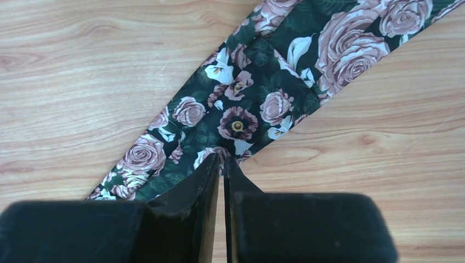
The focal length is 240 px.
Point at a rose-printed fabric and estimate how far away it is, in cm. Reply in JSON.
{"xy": [305, 44], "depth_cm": 11.8}
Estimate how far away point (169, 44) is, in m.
0.13
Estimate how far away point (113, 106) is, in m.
0.15
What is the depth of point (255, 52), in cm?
11.7
